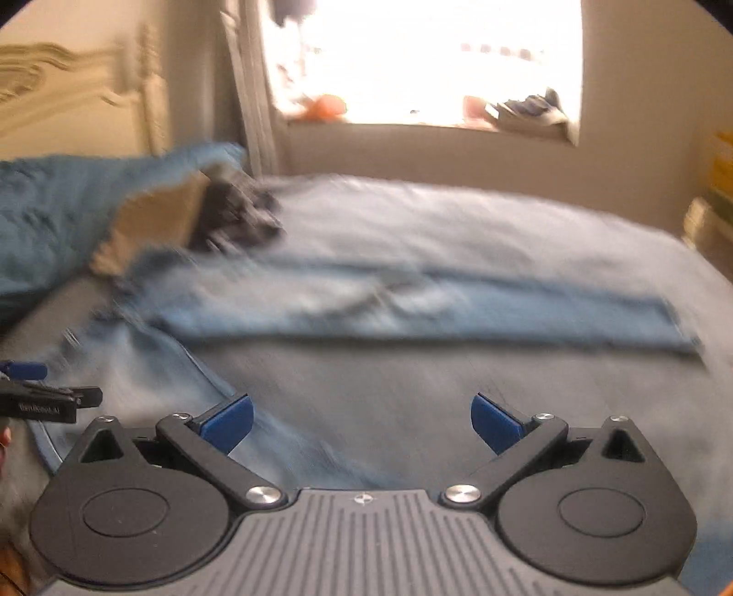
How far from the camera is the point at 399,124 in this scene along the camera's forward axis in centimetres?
138.3

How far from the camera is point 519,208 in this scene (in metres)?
0.711

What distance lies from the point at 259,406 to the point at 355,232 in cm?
39.7

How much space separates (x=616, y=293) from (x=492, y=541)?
1.715 ft

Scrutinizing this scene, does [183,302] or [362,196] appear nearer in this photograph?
[183,302]

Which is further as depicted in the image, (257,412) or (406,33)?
(406,33)

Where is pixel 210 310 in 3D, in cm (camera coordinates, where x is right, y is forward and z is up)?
(-19.5, 40.6, 0.5)

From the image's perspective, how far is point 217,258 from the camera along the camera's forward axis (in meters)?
0.539

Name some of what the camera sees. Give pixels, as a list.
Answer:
- bright window (422, 60)
- cream headboard (69, 92)

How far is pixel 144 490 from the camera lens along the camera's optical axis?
5.1 centimetres

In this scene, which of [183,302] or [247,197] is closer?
[183,302]

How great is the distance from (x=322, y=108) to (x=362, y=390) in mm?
1662

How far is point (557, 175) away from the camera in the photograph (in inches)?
48.01

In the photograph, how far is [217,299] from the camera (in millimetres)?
429

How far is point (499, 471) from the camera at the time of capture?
6.4 cm

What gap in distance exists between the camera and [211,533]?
0.145ft

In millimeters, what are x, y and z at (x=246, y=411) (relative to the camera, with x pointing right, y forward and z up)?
(-43, 117, -36)

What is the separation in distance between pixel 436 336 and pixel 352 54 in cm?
221.9
